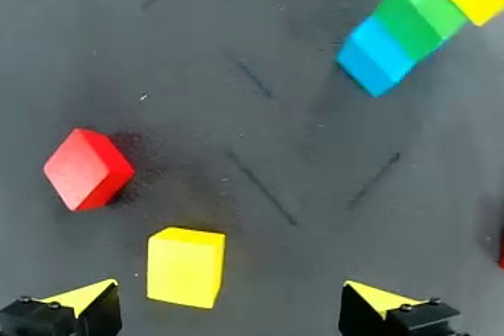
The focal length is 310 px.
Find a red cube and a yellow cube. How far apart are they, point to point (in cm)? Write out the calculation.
Red cube: pixel (86, 170), depth ≈ 13.4 cm
Yellow cube: pixel (186, 258), depth ≈ 12.7 cm
Offset across the image ≈ 6.2 cm
Depth offset = 13.4 - 12.7 = 0.7 cm
Straight-line distance = √(offset across the image² + depth offset²) = √(6.2² + 0.7²) = 6.2 cm
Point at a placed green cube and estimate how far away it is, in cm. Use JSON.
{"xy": [421, 18], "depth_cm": 9.1}
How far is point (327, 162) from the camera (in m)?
0.149
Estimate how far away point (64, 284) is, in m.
0.164
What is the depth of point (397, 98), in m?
0.144
